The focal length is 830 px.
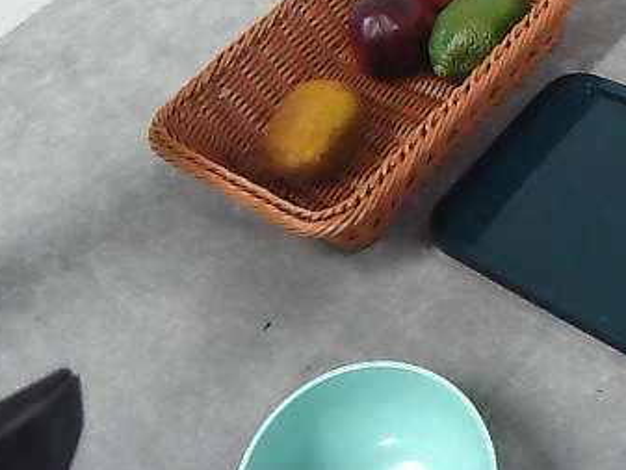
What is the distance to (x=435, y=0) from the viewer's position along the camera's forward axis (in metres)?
0.589

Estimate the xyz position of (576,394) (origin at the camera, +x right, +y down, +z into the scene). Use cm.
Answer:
(13.4, 8.1, 42.0)

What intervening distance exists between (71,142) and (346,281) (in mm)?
299

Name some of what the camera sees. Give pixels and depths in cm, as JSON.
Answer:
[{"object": "green fruit", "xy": [474, 25], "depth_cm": 53.1}, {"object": "yellow-brown fruit", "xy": [311, 125], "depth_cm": 53.0}, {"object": "brown wicker basket", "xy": [244, 101], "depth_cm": 60.2}, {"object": "dark purple fruit", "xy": [387, 30], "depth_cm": 55.4}]

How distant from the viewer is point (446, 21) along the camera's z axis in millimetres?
543

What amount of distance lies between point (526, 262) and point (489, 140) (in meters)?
0.108

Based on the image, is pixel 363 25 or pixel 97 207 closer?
pixel 363 25

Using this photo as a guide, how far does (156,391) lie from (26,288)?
15.0 centimetres

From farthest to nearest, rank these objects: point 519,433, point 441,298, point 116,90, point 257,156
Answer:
1. point 116,90
2. point 257,156
3. point 441,298
4. point 519,433

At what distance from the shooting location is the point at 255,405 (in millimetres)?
482

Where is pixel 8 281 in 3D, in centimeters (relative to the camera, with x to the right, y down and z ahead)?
(-21.2, 3.2, 61.3)

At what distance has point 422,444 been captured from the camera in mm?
419

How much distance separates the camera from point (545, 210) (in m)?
0.489

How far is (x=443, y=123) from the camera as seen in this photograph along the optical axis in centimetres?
48.2

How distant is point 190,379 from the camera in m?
0.508

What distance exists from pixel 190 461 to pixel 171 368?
64 mm

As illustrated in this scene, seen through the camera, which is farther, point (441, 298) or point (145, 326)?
point (145, 326)

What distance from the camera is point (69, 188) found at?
0.657 metres
